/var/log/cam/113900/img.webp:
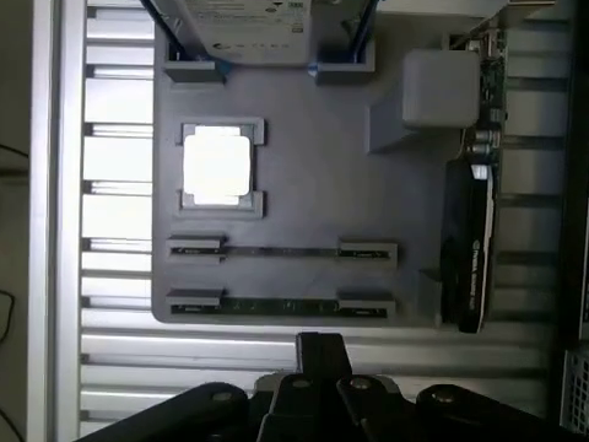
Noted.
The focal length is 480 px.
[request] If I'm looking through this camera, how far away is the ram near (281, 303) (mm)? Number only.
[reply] 324
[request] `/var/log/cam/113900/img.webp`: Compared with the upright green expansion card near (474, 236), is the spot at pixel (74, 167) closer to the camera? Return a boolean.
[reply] False
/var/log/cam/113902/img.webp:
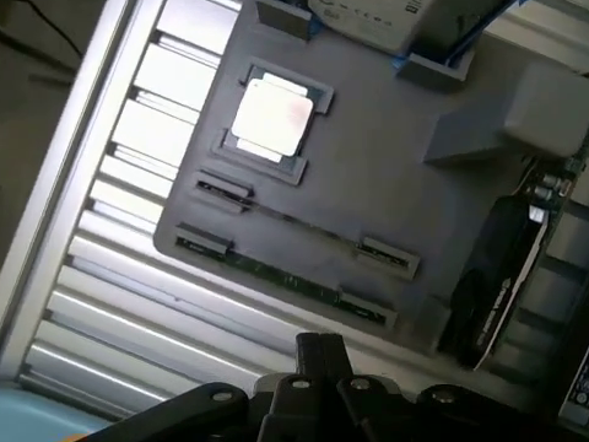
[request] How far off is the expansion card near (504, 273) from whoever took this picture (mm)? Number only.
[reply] 242
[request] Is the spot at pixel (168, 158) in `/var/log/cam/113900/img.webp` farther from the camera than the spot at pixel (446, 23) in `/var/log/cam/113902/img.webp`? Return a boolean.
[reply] True
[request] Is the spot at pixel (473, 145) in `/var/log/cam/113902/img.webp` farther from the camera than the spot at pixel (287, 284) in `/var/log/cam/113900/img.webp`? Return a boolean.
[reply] False
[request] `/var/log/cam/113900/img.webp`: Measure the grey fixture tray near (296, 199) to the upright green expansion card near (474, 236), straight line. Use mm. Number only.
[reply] 116
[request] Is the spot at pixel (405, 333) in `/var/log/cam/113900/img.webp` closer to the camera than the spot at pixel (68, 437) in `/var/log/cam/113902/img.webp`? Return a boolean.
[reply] False
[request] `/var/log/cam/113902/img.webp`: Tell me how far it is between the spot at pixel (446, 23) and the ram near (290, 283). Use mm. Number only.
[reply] 175
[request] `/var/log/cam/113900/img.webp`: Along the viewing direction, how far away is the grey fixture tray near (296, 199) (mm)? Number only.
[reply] 319
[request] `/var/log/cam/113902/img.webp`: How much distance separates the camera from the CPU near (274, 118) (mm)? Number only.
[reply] 293
